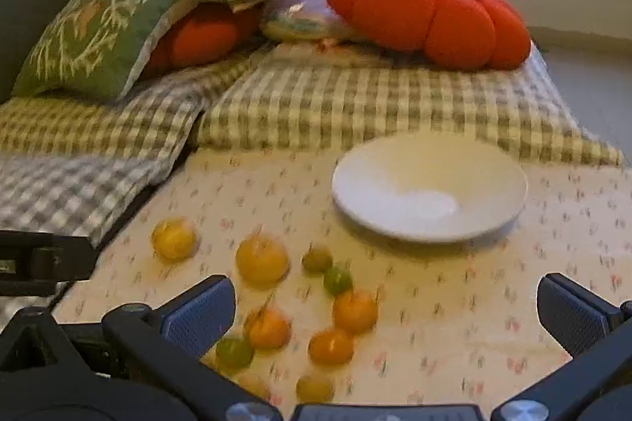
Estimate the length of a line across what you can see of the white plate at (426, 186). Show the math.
Physical size: about 22.0 cm
Edge pixels: (333, 177), (525, 197)
Size in the image = sqrt((525 - 333)^2 + (197 - 177)^2) = 193 px
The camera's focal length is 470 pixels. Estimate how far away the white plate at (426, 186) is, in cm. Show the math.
Depth = focal length * physical size / size in the image = 470 * 22.0 / 193 = 53.6 cm
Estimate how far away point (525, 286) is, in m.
0.452
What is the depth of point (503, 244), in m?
0.508
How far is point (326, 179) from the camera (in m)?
0.607
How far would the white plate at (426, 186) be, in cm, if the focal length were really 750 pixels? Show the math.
Depth = focal length * physical size / size in the image = 750 * 22.0 / 193 = 85.5 cm
